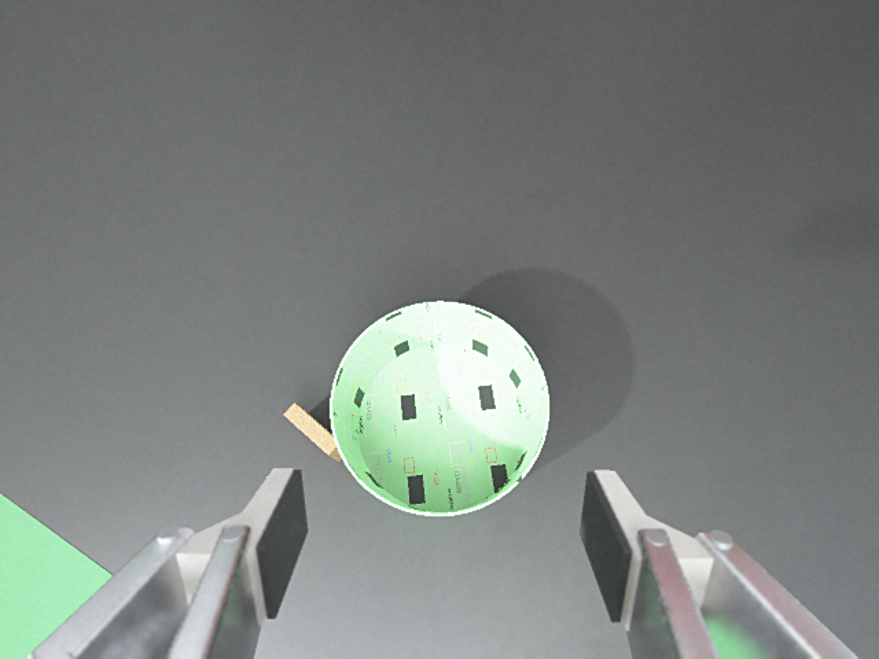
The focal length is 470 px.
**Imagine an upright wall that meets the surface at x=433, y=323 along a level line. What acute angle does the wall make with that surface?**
3°

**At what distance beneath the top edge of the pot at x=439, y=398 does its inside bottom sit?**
8.0 cm

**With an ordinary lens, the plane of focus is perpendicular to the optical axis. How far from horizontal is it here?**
24°

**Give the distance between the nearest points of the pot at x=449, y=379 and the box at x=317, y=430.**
0.7 cm

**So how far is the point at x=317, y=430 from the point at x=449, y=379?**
12.8 cm

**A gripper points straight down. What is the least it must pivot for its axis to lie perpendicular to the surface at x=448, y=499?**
0°

